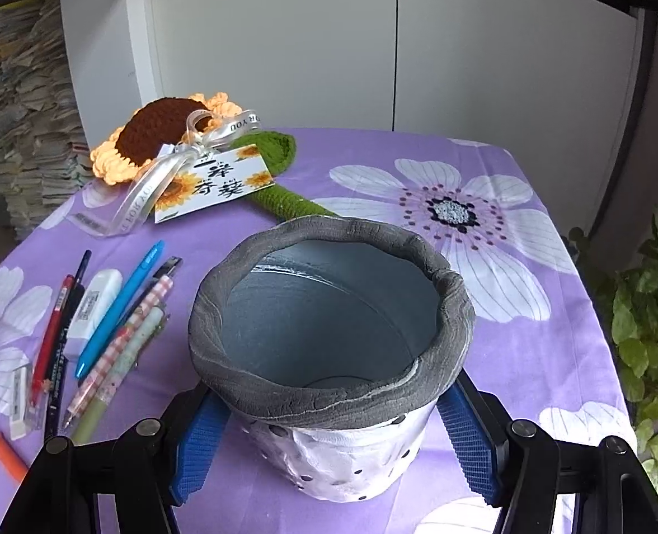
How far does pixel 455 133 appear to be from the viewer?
0.635m

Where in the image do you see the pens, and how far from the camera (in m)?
(111, 322), 0.196 m

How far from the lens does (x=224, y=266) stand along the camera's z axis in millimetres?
101

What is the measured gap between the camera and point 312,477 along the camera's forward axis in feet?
0.305

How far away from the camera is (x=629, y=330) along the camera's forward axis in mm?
300

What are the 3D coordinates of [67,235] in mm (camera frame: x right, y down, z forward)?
(-287, -35, 299)

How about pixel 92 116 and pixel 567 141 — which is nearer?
pixel 567 141

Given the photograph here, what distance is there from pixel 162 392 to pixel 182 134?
11.76 inches

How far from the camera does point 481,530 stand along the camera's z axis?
4.27 inches

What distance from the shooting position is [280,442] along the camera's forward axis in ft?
0.252

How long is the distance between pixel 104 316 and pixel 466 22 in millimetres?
691

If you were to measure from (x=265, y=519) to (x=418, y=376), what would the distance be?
0.369 feet

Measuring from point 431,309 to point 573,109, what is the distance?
73.2 centimetres

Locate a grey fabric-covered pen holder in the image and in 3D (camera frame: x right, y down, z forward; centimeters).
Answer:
(333,334), at (0.2, 2.4, 12.3)

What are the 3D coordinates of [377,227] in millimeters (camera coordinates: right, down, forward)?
(15, -12, 105)

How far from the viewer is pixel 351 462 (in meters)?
0.082

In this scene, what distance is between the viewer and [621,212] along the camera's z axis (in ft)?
1.977

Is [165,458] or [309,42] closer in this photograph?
[165,458]

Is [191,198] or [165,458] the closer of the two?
[165,458]
